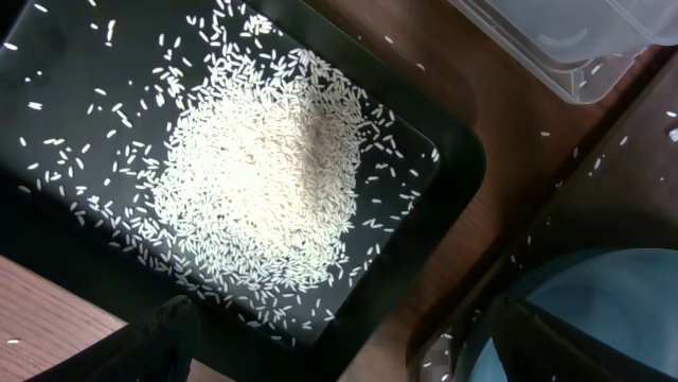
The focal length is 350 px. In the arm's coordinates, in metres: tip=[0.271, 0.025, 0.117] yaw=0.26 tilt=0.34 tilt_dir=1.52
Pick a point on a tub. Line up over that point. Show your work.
Tub: at (573, 48)
Going straight down, the gripper lands at: (319, 219)
Gap right in the image ≈ 0.156 m
Gap up in the image ≈ 0.108 m
Image right, in the arm's axes = (cos(yaw), sin(yaw)) = (cos(0.26), sin(0.26)) = (0.966, 0.257)
Image up, in the arm's axes = (-sin(yaw), cos(yaw)) = (-0.257, 0.966)
Move = gap right × image right + gap up × image up = 0.156 × (0.966, 0.257) + 0.108 × (-0.257, 0.966) = (0.123, 0.144) m
Target = tip + move = (0.271, 0.025) + (0.123, 0.144) = (0.394, 0.169) m
Length of the move = √(0.123² + 0.144²) = 0.189 m
Lined up to begin with (within 0.02 m)? 0.189 ≥ 0.02, so no
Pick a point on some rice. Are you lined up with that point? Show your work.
Rice: at (259, 182)
Going straight down, the gripper lands at: (319, 219)
Gap right in the image ≈ -0.036 m
Gap up in the image ≈ 0.024 m
Image right, in the arm's axes = (cos(yaw), sin(yaw)) = (cos(0.26), sin(0.26)) = (0.966, 0.257)
Image up, in the arm's axes = (-sin(yaw), cos(yaw)) = (-0.257, 0.966)
Move = gap right × image right + gap up × image up = -0.036 × (0.966, 0.257) + 0.024 × (-0.257, 0.966) = (-0.041, 0.014) m
Target = tip + move = (0.271, 0.025) + (-0.041, 0.014) = (0.230, 0.039) m
Length of the move = √((-0.041)² + 0.014²) = 0.043 m
Lined up (within 0.02 m)? 0.043 ≥ 0.02, so no
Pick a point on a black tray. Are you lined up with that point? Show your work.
Black tray: at (63, 73)
Going straight down, the gripper lands at: (319, 219)
Gap right in the image ≈ -0.145 m
Gap up in the image ≈ 0.085 m
Image right, in the arm's axes = (cos(yaw), sin(yaw)) = (cos(0.26), sin(0.26)) = (0.966, 0.257)
Image up, in the arm's axes = (-sin(yaw), cos(yaw)) = (-0.257, 0.966)
Move = gap right × image right + gap up × image up = -0.145 × (0.966, 0.257) + 0.085 × (-0.257, 0.966) = (-0.162, 0.045) m
Target = tip + move = (0.271, 0.025) + (-0.162, 0.045) = (0.109, 0.070) m
Length of the move = √((-0.162)² + 0.045²) = 0.168 m
Lined up (within 0.02 m)? 0.168 ≥ 0.02, so no
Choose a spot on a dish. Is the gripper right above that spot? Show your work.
Dish: at (608, 308)
Going straight down, the gripper lands at: (319, 219)
Gap right in the image ≈ 0.207 m
Gap up in the image ≈ -0.067 m
Image right, in the arm's axes = (cos(yaw), sin(yaw)) = (cos(0.26), sin(0.26)) = (0.966, 0.257)
Image up, in the arm's axes = (-sin(yaw), cos(yaw)) = (-0.257, 0.966)
Move = gap right × image right + gap up × image up = 0.207 × (0.966, 0.257) + (-0.067) × (-0.257, 0.966) = (0.217, -0.012) m
Target = tip + move = (0.271, 0.025) + (0.217, -0.012) = (0.488, 0.013) m
Length of the move = √(0.217² + (-0.012)²) = 0.217 m
Lined up (within 0.02 m)? 0.217 ≥ 0.02, so no
